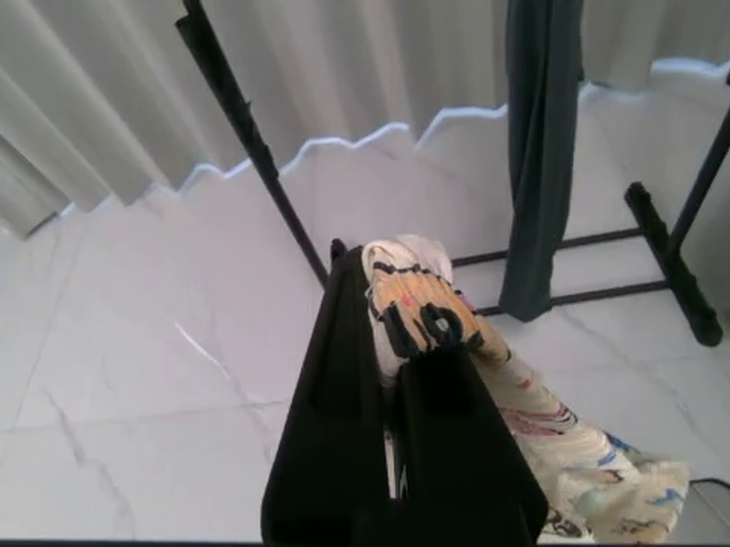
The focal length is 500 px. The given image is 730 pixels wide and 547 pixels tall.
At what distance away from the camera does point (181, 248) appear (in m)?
1.41

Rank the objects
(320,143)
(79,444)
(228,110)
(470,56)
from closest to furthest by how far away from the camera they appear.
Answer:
(228,110) → (79,444) → (470,56) → (320,143)

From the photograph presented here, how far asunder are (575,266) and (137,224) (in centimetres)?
124.8

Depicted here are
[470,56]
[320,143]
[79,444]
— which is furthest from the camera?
[320,143]

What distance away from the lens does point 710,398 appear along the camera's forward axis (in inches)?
36.24

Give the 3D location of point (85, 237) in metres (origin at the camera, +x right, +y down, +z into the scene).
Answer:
(-0.900, -0.115, 1.518)

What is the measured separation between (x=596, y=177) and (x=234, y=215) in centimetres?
97.3

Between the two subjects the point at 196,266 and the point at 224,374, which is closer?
the point at 224,374

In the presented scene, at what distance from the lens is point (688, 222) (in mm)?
957

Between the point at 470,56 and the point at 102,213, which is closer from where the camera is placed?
the point at 470,56

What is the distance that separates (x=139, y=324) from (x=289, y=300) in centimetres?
42.8

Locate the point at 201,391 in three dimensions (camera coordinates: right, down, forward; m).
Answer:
(-0.387, 0.280, 1.137)

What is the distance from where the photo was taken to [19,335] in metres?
1.35

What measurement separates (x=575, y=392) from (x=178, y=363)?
2.930 ft

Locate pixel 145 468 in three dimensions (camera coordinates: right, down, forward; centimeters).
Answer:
(-48.9, 43.6, 105.5)

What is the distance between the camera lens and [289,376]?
1110mm

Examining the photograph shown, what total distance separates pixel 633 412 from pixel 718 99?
2.869ft

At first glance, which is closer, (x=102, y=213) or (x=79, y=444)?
(x=79, y=444)

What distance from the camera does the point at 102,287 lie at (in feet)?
4.54

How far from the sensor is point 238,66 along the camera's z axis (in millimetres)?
1250

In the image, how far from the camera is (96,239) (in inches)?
59.24

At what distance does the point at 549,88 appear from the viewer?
50.4cm

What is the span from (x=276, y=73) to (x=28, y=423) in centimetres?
111.1
